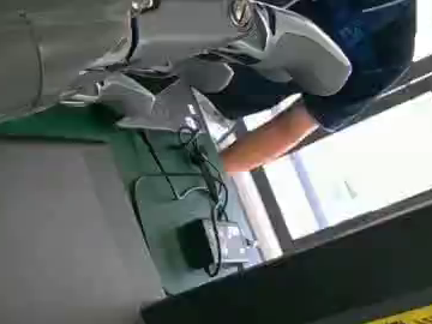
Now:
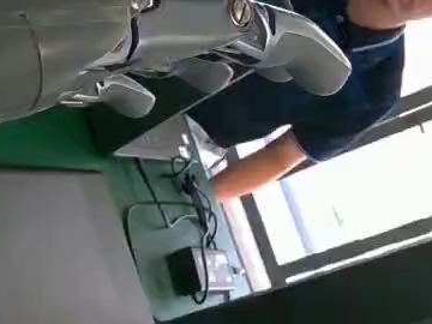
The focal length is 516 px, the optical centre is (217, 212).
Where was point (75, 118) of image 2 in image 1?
hidden
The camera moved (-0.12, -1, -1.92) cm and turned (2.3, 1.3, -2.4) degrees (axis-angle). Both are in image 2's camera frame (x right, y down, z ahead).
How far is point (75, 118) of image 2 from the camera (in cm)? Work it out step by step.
Same point in image 1: hidden, so can't triangulate
Depth by eye ≈ 49.6 cm
